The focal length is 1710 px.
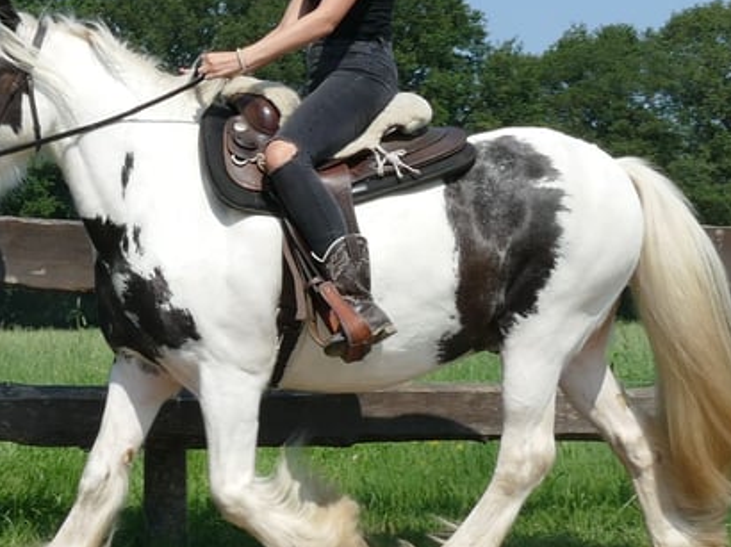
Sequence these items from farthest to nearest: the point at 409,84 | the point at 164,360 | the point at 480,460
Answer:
the point at 409,84, the point at 480,460, the point at 164,360

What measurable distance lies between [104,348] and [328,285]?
9.25m

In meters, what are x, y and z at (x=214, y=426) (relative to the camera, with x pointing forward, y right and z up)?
(6.27, -0.56, -0.57)

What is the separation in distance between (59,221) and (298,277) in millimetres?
1907

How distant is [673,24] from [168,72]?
5298cm

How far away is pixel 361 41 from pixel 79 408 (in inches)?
81.7

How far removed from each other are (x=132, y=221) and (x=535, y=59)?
160 feet

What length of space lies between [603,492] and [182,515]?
217 cm

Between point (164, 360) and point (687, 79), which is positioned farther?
point (687, 79)

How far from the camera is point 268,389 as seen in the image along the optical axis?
710 centimetres

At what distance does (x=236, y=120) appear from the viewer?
21.2 ft

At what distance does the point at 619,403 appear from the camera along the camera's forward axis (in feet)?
23.2

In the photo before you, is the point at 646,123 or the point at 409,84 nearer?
the point at 409,84

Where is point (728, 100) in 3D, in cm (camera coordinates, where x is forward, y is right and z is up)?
(5302, 1111, 529)

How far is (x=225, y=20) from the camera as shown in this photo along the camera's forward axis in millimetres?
52848

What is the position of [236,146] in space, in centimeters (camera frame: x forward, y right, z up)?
(633, -48, 47)

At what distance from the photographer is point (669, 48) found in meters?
56.5

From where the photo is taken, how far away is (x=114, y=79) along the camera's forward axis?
6.68m

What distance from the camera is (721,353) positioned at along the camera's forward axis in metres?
6.95

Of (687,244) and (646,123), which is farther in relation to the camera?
(646,123)

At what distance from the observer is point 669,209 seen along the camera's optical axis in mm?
6885

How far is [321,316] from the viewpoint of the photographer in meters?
6.17

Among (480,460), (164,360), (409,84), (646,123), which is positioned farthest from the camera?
(646,123)
